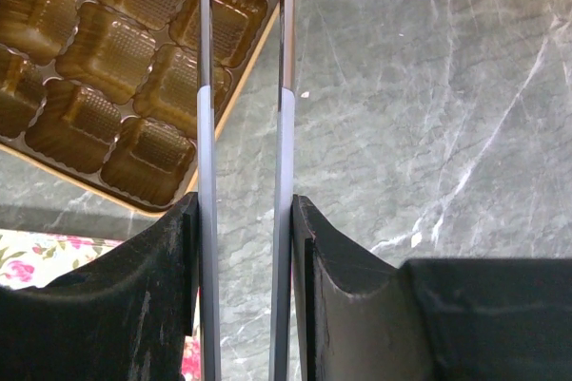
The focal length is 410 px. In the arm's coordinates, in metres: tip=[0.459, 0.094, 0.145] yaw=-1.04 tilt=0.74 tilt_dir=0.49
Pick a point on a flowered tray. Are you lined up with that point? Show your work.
Flowered tray: pixel (15, 257)
Spot straight below the gripper: (251, 152)
Error right in the picture ≈ -0.161 m
Error up in the picture ≈ -0.070 m
Picture right, in the arm's axes = (cos(yaw), sin(yaw)) = (cos(-1.04), sin(-1.04)) = (0.506, -0.862)
Picture up, in the arm's axes = (-sin(yaw), cos(yaw)) = (0.862, 0.506)
Move = error right × picture right + error up × picture up = -0.161 × (0.506, -0.862) + (-0.070) × (0.862, 0.506) = (-0.142, 0.103) m
New position = tip + move = (0.459, 0.094) + (-0.142, 0.103) = (0.317, 0.197) m
Length of the move = √((-0.142)² + 0.103²) = 0.175 m
Lined up (within 0.02 m)? 0.175 ≥ 0.02, so no
